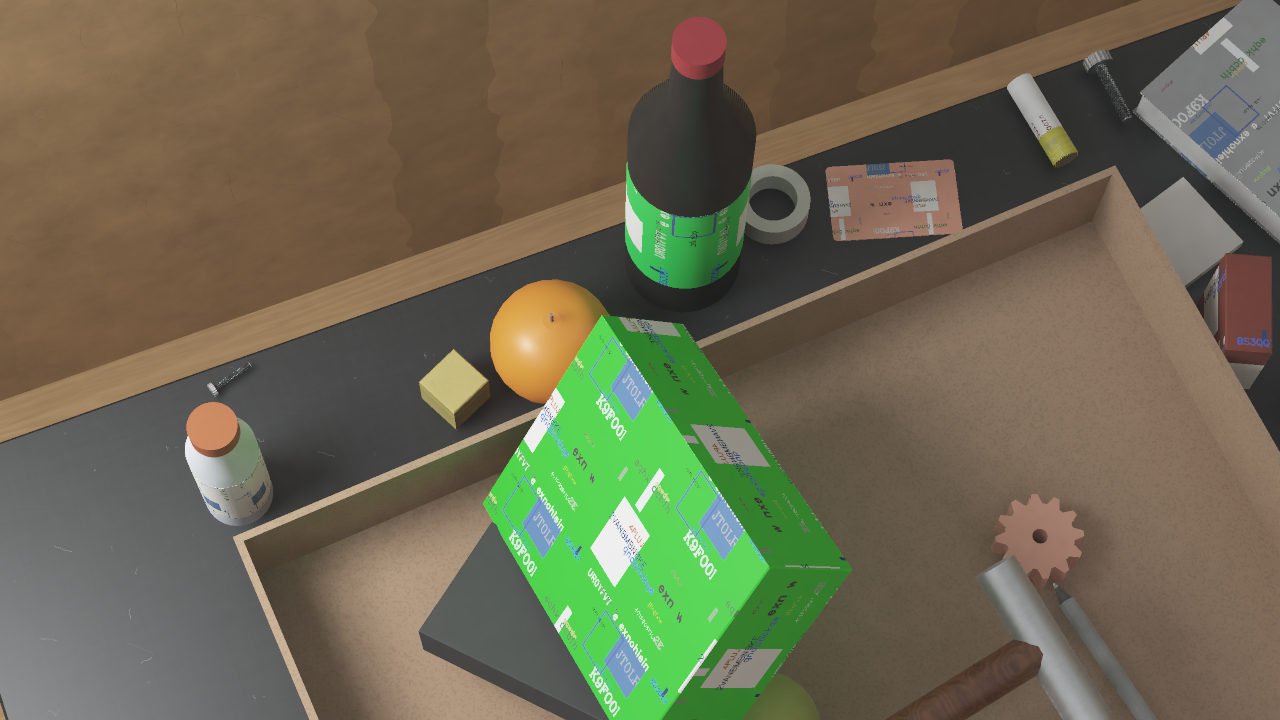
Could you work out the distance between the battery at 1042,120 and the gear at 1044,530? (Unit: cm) The gear at 1044,530 lies at a distance from the battery at 1042,120 of about 29 cm.
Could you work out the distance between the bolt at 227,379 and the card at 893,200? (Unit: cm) The card at 893,200 lies at a distance from the bolt at 227,379 of about 45 cm.
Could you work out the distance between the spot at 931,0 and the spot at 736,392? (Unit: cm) The spot at 736,392 lies at a distance from the spot at 931,0 of about 74 cm.
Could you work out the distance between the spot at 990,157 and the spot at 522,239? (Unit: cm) The spot at 522,239 lies at a distance from the spot at 990,157 of about 72 cm.
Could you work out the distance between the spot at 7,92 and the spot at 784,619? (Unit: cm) The spot at 784,619 lies at a distance from the spot at 7,92 of about 75 cm.
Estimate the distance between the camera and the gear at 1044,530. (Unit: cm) The gear at 1044,530 has a depth from the camera of 163 cm.
